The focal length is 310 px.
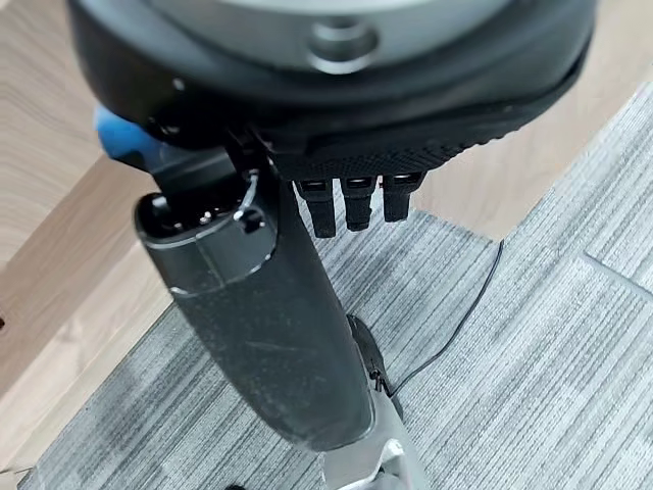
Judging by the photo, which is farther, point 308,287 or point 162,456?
point 162,456

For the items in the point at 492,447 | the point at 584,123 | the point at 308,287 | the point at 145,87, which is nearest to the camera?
the point at 145,87

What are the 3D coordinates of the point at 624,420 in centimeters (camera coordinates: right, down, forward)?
(47.5, 26.0, 47.7)

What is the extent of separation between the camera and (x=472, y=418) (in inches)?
20.89

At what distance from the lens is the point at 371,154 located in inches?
2.55

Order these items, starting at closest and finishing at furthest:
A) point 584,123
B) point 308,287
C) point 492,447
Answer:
point 308,287 < point 584,123 < point 492,447

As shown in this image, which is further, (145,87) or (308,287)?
(308,287)

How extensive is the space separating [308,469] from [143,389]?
13.84 inches

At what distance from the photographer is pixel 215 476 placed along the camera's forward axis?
541 mm

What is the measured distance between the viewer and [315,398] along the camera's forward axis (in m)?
0.088

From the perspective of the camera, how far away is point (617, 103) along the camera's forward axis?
207 mm

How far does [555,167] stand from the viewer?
0.287m

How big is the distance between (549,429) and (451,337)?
0.203 meters

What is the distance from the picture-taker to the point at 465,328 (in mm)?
554

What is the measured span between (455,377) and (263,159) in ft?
1.921

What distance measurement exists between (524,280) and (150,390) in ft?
2.402

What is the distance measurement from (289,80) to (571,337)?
0.656 m

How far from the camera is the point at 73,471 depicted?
1.942 feet

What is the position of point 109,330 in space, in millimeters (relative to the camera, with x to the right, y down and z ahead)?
(-404, 140, 580)

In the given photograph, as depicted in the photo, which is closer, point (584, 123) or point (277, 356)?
point (277, 356)

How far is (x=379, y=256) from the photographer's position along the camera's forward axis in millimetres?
601

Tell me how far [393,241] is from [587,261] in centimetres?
33.5

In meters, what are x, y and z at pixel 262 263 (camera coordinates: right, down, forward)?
(-0.013, 0.002, 0.064)
